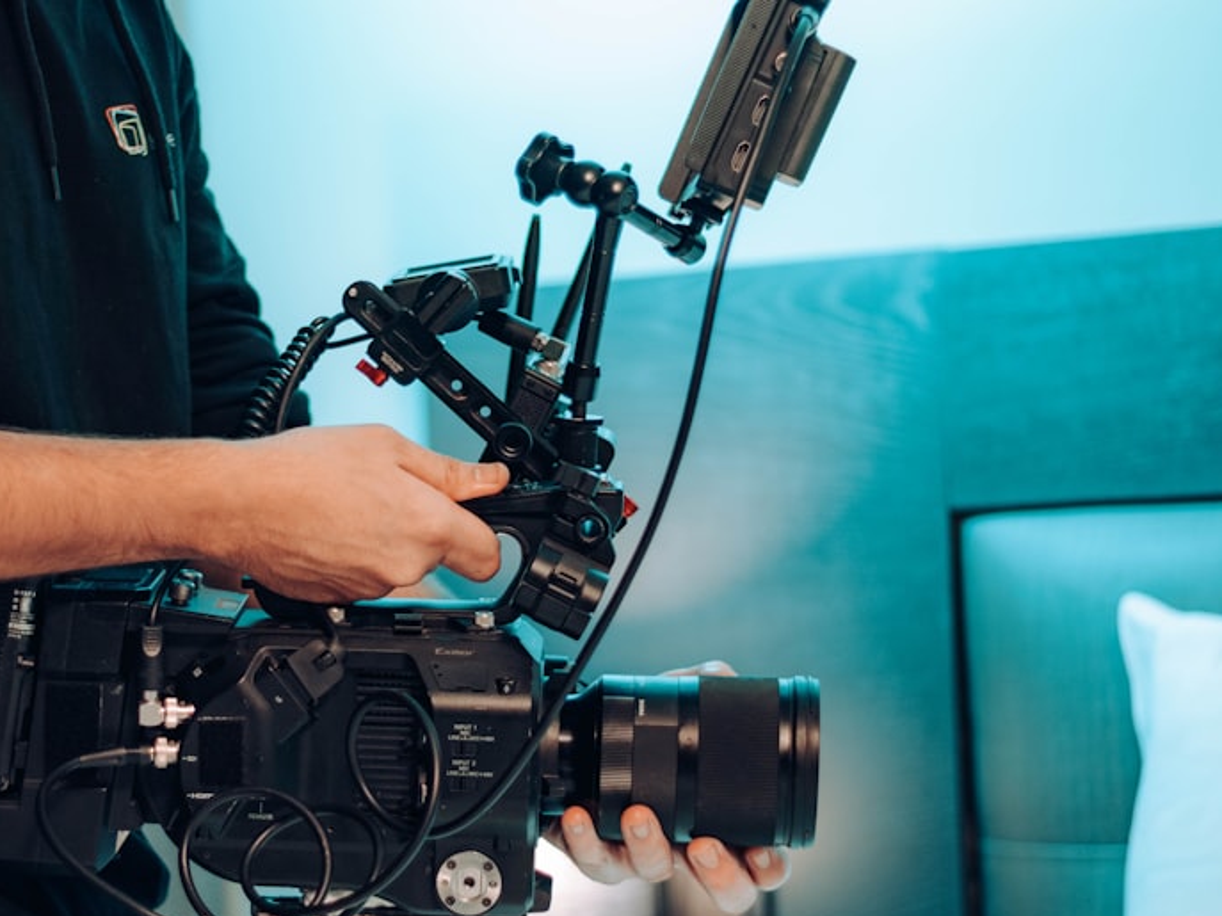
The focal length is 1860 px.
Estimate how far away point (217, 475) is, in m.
0.851
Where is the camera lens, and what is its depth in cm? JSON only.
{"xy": [696, 755], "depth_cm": 92.8}
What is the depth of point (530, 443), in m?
0.901
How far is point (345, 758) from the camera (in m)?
0.888
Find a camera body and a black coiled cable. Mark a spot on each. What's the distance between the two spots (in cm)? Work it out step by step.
Camera body: pixel (251, 733), depth ≈ 86.0 cm
Black coiled cable: pixel (285, 379), depth ≈ 94.2 cm
Difference across the image ≈ 17.4 cm
Depth difference = 94.2 − 86.0 = 8.2 cm
Straight-line distance = √(difference across the image² + depth difference²) = √(17.4² + 8.2²) = 19.2 cm
